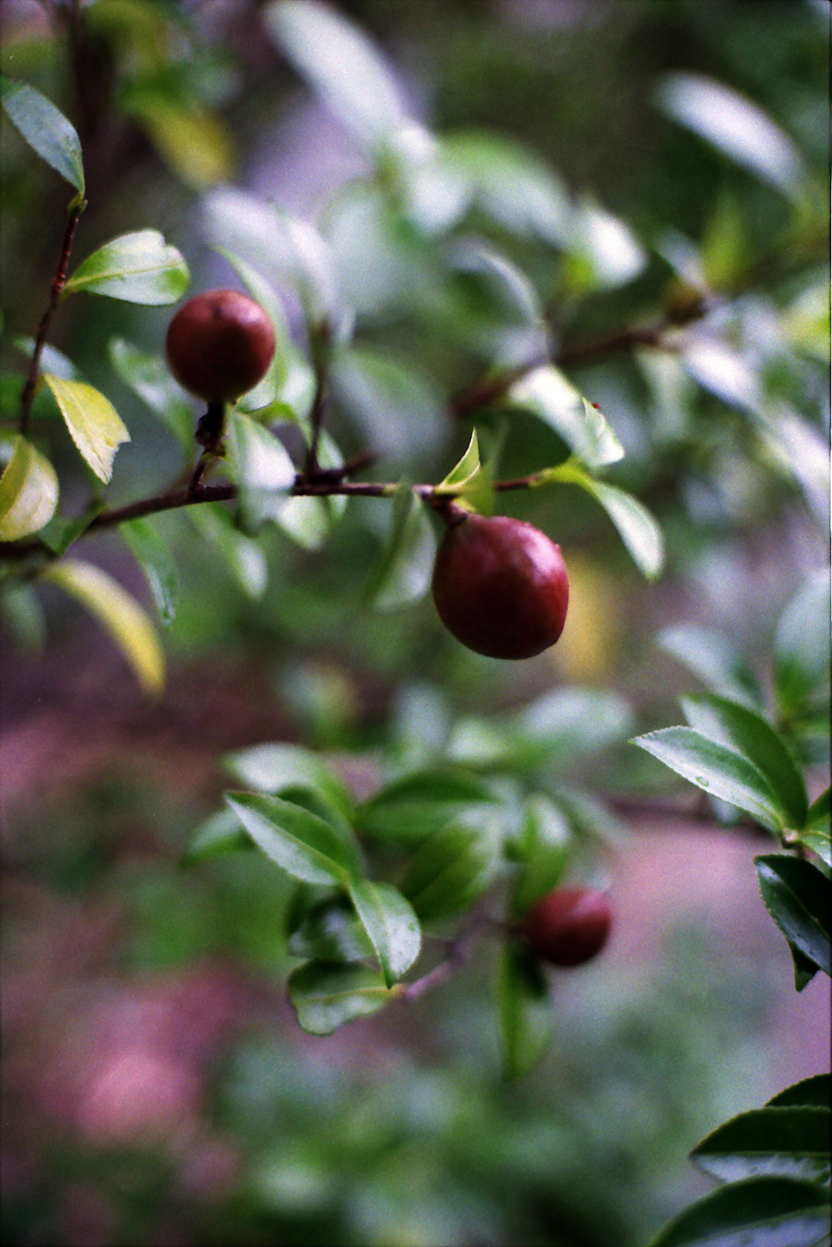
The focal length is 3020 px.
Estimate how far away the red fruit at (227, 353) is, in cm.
56.2
